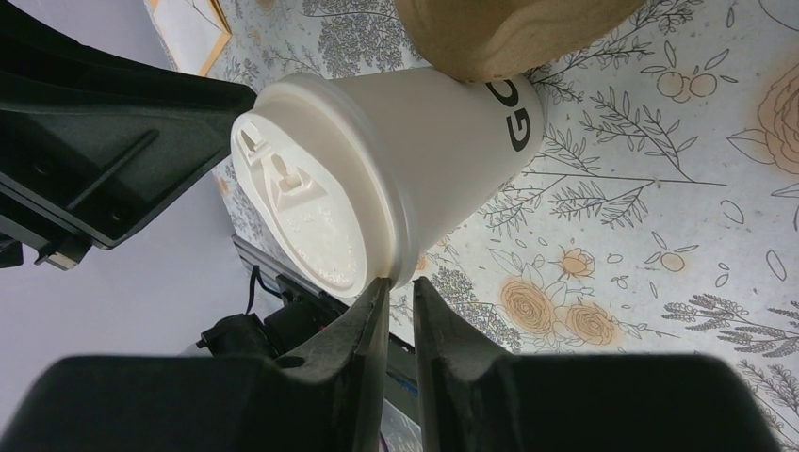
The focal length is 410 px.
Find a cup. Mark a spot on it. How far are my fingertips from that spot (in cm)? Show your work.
Where the fingertips would meet: pixel (400, 281), depth ~ 14.9 cm
Cup: pixel (375, 154), depth ~ 13.0 cm
Forward = object depth - fingertip depth = 13.0 - 14.9 = -1.9 cm
Right of the fingertips ~ -0.8 cm
Down from the fingertips ~ -4.3 cm
Total distance = sqrt(forward**2 + right**2 + down**2) = sqrt((-1.9)**2 + (-0.8)**2 + (-4.3)**2) = 4.8 cm
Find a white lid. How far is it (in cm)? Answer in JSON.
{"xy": [306, 176], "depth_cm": 14.2}
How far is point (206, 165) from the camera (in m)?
0.169
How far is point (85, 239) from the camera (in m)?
0.173
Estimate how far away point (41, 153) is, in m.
0.157
